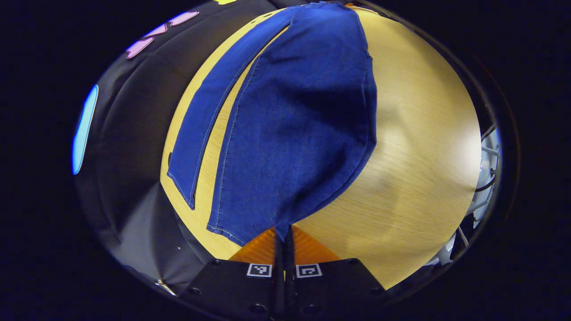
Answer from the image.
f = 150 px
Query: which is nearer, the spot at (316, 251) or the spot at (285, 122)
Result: spot at (316, 251)
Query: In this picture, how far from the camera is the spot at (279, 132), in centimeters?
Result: 16.2
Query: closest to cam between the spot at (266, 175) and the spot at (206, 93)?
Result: spot at (266, 175)
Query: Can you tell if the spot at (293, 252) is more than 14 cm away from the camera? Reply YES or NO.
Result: NO
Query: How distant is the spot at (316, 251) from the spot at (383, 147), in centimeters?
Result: 11.8
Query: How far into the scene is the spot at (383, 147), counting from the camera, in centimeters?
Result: 11.2
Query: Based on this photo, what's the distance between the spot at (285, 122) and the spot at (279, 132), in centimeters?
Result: 1.4
